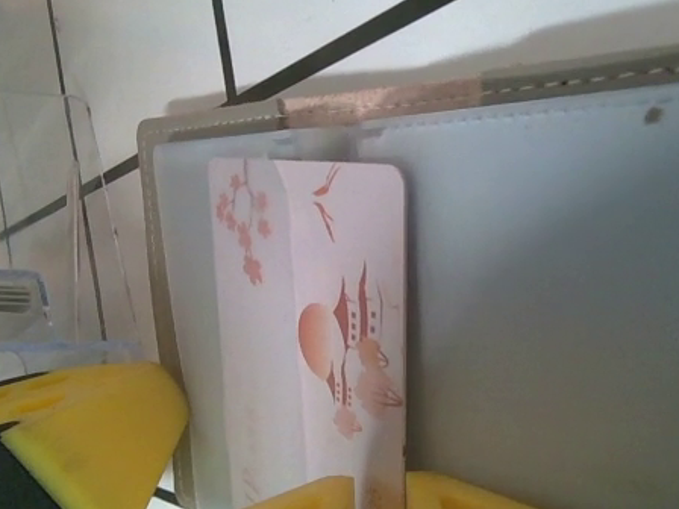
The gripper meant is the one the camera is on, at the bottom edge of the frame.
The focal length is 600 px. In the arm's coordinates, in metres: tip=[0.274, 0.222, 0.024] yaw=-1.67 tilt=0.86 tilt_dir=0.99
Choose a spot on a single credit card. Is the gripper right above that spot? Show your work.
Single credit card: pixel (316, 324)
Spot straight below the gripper: (386, 503)
Offset right in the image: about -0.014 m
Offset up in the image: about 0.027 m
Image right, in the arm's axes = (cos(yaw), sin(yaw)) = (cos(-1.67), sin(-1.67)) = (-0.099, -0.995)
Image up, in the arm's axes = (-sin(yaw), cos(yaw)) = (0.995, -0.099)
Move = offset right * image right + offset up * image up = -0.014 * (-0.099, -0.995) + 0.027 * (0.995, -0.099) = (0.028, 0.011) m
Target = tip + move = (0.274, 0.222) + (0.028, 0.011) = (0.302, 0.233) m
Distance to move = sqrt(0.028^2 + 0.011^2) = 0.030 m
Lined up (within 0.02 m)? 0.030 >= 0.02, so no
